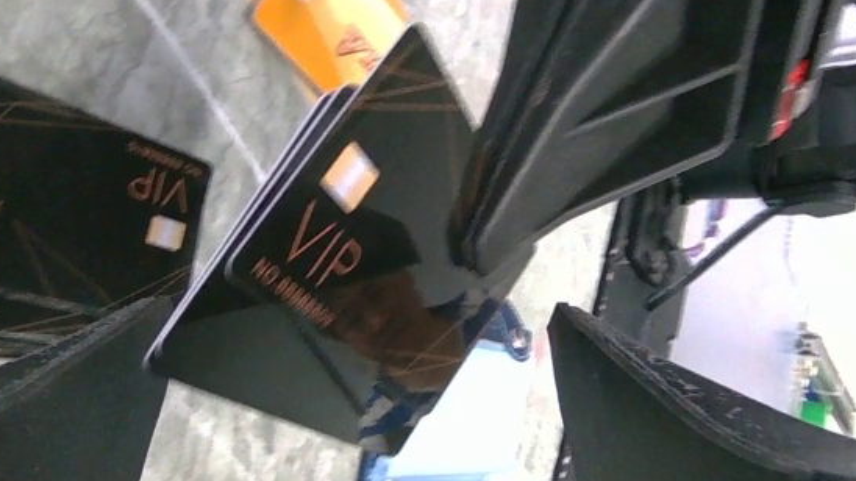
Operator: If a robot misplaced the orange-gold card seen at (322, 11) onto the black VIP card seen at (32, 203)'s location, which direction in the image fixes it, right or left?
Robot: right
Operator: Suppose the image is cut in two down the middle and only the left piece is saved. Is the black VIP card seen at (32, 203) in the saved piece?
Robot: yes
Operator: If a gradient fades the image to black at its top edge, which of the orange-gold card seen at (322, 11) or the black VIP card seen at (32, 203) would be dimmed more?
Robot: the orange-gold card
